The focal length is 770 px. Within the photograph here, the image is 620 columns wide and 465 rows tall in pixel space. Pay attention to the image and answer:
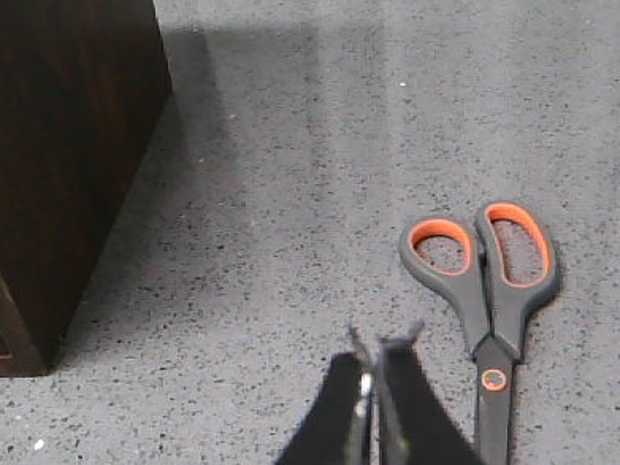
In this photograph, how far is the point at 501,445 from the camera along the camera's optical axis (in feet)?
0.998

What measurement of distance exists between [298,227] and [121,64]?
13.9cm

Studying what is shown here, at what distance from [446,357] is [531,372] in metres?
0.038

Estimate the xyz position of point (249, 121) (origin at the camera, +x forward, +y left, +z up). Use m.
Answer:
(0.508, 0.039, 0.072)

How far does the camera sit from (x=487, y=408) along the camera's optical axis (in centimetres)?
31.6

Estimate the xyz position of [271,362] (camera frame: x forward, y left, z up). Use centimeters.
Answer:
(35.5, 1.7, -5.8)

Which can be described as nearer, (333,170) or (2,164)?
(2,164)

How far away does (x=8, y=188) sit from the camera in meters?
0.323

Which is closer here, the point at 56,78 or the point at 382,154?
the point at 56,78

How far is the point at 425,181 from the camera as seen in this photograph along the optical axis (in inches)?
17.41

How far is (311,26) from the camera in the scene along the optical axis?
60.4cm

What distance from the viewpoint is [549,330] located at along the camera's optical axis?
351 millimetres

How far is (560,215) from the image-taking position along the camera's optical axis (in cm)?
41.0

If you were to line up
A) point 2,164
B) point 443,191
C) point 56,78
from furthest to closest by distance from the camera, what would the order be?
point 443,191 → point 56,78 → point 2,164

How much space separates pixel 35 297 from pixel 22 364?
0.032 metres

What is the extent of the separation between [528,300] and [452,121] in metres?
0.169

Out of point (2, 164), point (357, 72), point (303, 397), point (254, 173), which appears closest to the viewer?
point (2, 164)

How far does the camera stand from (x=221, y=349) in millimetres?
363

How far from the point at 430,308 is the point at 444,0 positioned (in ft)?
1.115

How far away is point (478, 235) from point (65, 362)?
0.207 metres

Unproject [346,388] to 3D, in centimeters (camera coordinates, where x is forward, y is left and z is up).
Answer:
(10.0, -0.5, -2.0)

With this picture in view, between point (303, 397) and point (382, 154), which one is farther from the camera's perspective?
point (382, 154)

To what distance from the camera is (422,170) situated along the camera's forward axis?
1.482ft
